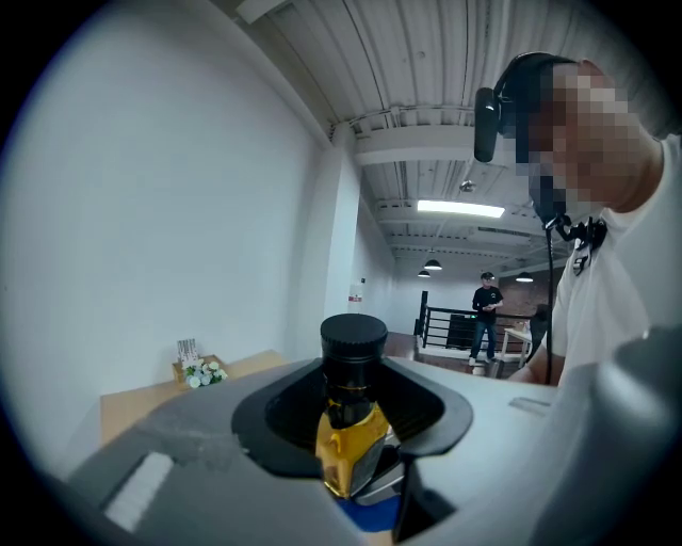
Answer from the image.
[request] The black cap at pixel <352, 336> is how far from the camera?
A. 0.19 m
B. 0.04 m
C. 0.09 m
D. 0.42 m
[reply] C
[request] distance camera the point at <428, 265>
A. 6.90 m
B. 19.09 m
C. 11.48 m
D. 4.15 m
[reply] D
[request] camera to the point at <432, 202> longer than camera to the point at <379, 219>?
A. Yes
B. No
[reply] B
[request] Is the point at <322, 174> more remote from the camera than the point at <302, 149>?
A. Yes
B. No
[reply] A
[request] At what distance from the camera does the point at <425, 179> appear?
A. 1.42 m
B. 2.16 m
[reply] B
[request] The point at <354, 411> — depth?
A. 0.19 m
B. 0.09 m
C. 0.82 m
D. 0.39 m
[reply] B
